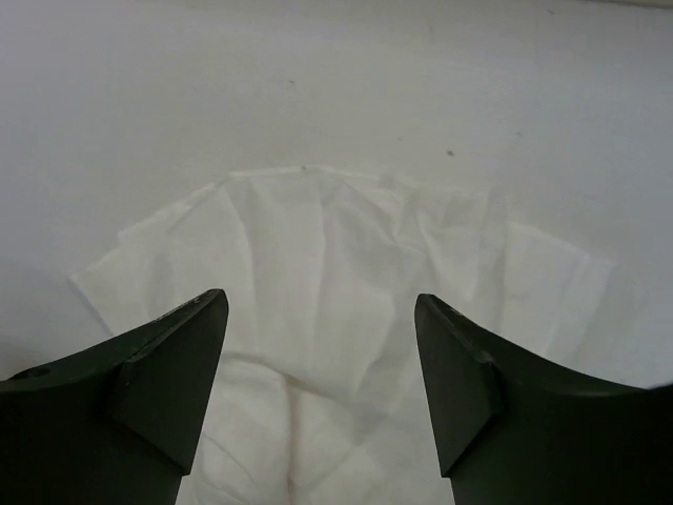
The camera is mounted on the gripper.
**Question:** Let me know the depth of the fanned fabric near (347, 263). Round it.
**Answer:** Roughly 42 cm

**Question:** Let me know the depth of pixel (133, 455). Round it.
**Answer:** Roughly 8 cm

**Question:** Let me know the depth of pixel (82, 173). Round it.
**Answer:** Roughly 52 cm

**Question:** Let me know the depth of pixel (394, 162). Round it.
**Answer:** Roughly 45 cm

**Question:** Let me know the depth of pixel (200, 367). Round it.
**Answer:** Roughly 13 cm

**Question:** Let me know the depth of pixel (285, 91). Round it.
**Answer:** Roughly 50 cm

